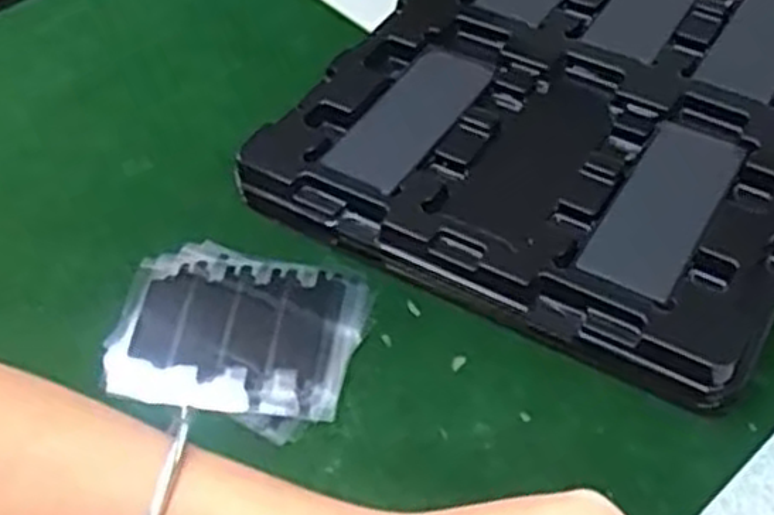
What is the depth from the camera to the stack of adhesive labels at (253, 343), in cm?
36.3
